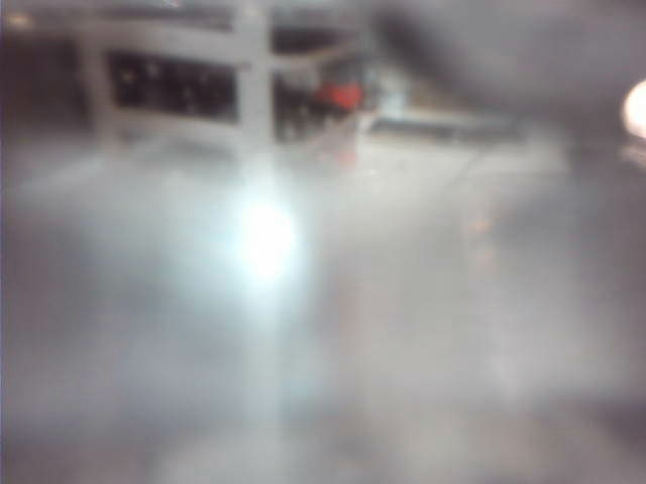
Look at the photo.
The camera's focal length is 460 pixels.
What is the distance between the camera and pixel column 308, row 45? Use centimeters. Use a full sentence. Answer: Pixel column 308, row 45 appears at a camera distance of 27.4 cm.
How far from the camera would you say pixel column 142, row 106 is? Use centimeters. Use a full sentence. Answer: In this image, the depth of pixel column 142, row 106 is roughly 31.4 cm.
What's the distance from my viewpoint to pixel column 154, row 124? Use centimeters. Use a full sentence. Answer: Pixel column 154, row 124 is at a depth of 31.7 cm.
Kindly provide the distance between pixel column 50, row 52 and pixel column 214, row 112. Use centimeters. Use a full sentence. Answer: The real-world distance between pixel column 50, row 52 and pixel column 214, row 112 is approximately 11.2 cm.
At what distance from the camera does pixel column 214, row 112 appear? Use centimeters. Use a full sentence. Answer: Along the camera's viewing axis, pixel column 214, row 112 is 29.3 cm out.
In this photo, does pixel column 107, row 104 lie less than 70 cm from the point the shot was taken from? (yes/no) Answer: yes
